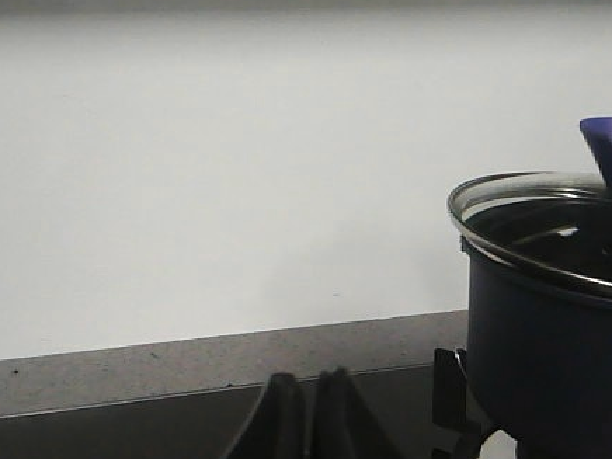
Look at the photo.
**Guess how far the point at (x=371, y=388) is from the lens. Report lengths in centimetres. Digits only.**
48.2

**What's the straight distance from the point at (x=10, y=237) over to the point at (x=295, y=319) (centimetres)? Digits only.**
23.2

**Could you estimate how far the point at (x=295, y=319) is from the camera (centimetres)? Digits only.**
58.7

